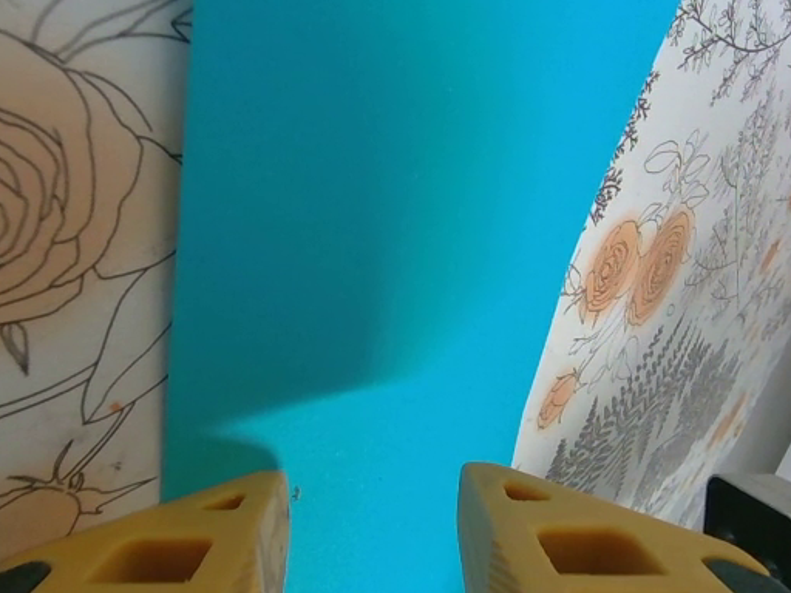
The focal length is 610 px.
what's the in-plane offset to the paper located at (397, 176) from the tool tip's line
Roughly is fine.

0 centimetres right; 5 centimetres up

How far from the camera would you say the paper located at (397, 176) is? Roughly is fine.

roughly 8 centimetres

